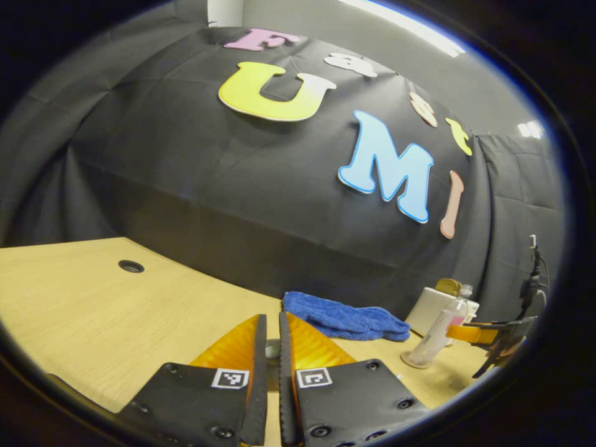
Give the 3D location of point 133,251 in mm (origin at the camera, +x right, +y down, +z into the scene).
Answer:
(-385, 73, 348)

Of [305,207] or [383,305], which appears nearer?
[305,207]

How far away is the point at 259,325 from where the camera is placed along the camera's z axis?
0.113 m

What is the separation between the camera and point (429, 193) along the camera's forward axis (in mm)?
584

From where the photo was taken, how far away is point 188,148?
416mm

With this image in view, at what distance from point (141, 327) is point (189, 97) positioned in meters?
0.635

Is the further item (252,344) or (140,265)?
(140,265)

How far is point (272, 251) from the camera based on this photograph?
47.6 centimetres

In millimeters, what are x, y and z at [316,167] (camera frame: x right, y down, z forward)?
(52, -164, 499)

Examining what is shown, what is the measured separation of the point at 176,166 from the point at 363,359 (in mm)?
627

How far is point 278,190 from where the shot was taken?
0.475 meters

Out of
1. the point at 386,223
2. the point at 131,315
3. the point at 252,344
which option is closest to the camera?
the point at 252,344

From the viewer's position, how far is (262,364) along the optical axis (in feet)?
0.227

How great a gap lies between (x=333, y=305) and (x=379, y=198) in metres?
0.356

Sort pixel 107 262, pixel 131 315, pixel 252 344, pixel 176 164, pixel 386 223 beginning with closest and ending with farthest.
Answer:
1. pixel 252 344
2. pixel 131 315
3. pixel 107 262
4. pixel 176 164
5. pixel 386 223

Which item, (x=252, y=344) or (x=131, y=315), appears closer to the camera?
(x=252, y=344)

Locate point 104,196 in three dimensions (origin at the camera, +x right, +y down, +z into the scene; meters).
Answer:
(-0.520, -0.092, 0.343)

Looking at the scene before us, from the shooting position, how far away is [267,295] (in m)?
0.481

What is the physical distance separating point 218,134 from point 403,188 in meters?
0.571

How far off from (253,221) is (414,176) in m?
0.545

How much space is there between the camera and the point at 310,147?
0.499 m

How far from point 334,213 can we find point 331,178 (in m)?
0.106

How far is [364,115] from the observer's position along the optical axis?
1.846 ft
